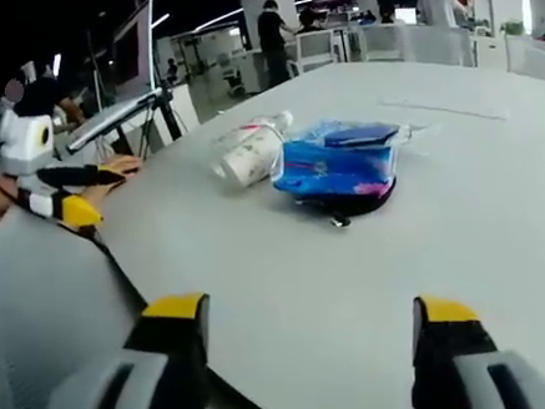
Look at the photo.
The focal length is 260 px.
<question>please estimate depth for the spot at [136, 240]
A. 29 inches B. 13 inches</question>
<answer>B</answer>
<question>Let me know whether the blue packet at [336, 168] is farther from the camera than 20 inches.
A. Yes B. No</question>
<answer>B</answer>
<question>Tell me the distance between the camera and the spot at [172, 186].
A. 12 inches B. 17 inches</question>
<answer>B</answer>
